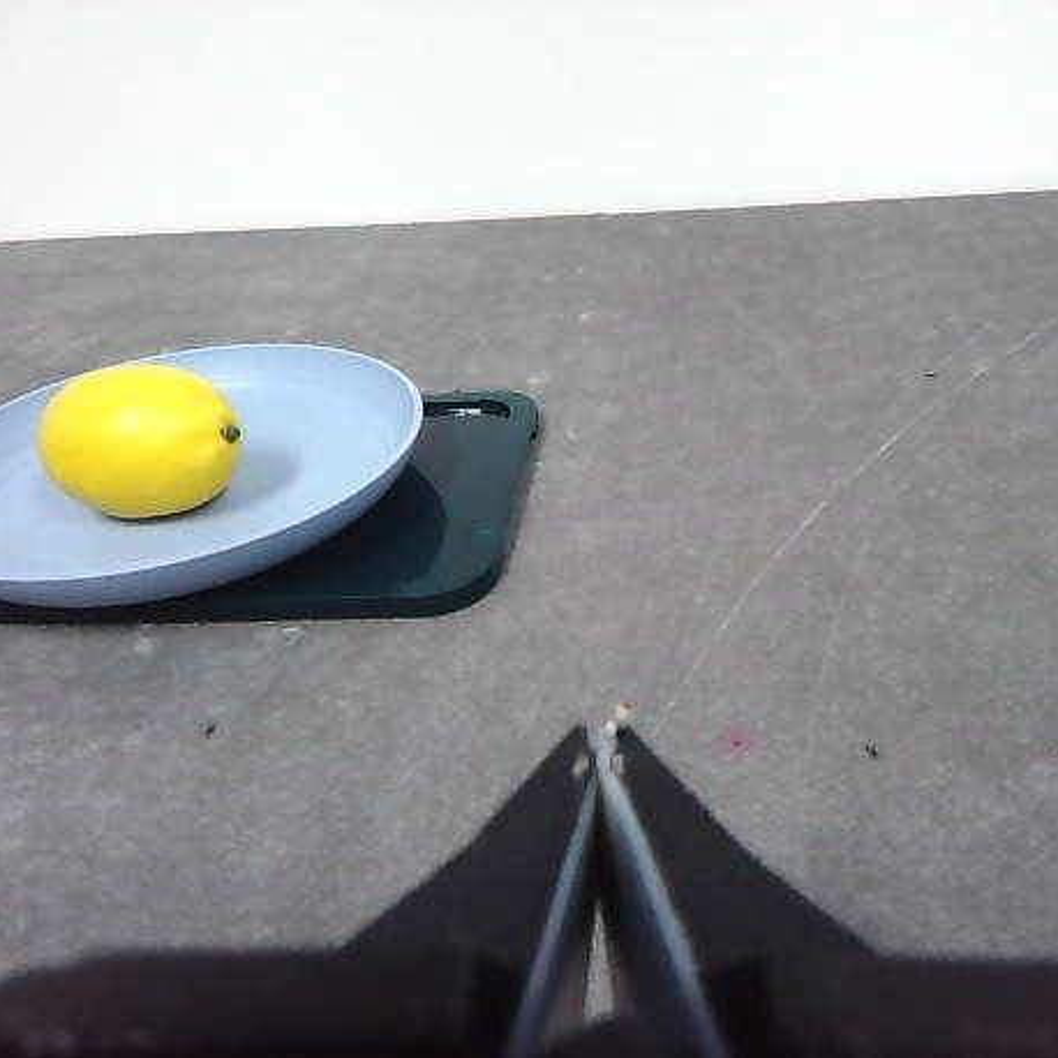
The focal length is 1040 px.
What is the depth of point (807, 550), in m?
0.377
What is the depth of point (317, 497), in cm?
41.4
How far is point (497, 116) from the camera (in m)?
0.721
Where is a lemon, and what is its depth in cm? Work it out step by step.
Location: (137, 440)
Edge pixels: (139, 363), (139, 516)
Size in the image = 516 - 363 = 153 px
True size ≈ 5.7 cm
Depth = focal length * true size / size in the image = 1040 * 5.7 / 153 = 38.7 cm
